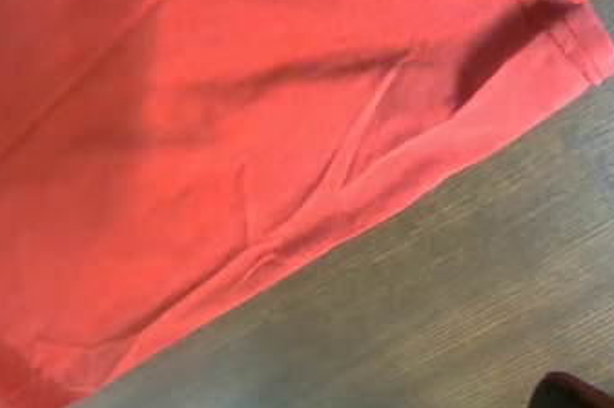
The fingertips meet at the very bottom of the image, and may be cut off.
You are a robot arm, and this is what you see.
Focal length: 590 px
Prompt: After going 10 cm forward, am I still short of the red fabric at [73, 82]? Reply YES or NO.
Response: YES

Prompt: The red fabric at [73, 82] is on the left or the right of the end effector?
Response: Left

